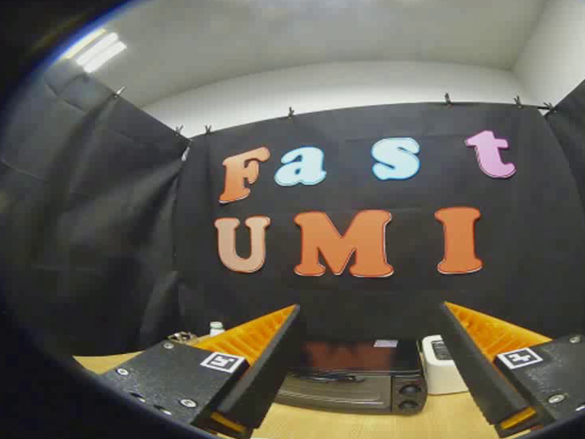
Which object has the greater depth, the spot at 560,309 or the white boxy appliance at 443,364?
spot at 560,309
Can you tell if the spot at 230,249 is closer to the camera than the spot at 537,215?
no
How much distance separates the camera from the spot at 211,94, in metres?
2.294
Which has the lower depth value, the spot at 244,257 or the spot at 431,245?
spot at 431,245
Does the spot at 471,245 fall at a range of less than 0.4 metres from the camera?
no
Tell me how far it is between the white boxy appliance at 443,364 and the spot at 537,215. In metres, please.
0.745
